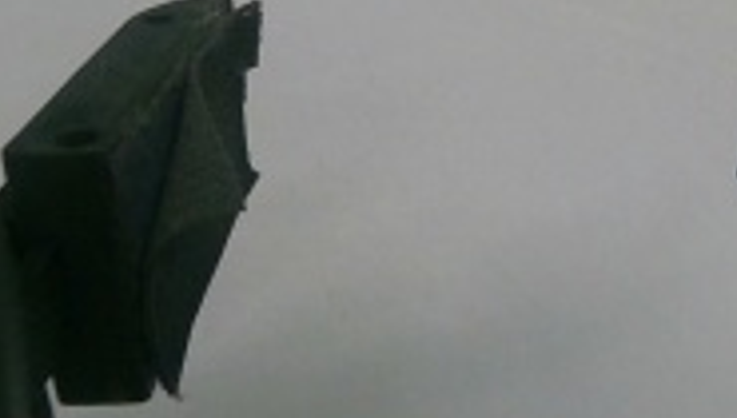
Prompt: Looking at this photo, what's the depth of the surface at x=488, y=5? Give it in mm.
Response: 208 mm.

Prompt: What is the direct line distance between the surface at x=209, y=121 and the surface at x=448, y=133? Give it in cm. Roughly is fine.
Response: 9 cm.

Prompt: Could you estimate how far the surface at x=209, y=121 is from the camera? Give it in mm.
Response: 96 mm.

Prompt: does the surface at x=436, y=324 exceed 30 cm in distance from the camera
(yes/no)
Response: No.

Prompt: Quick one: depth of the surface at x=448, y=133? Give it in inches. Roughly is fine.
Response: 7 in.

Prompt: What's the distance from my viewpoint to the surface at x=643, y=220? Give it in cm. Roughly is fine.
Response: 17 cm.

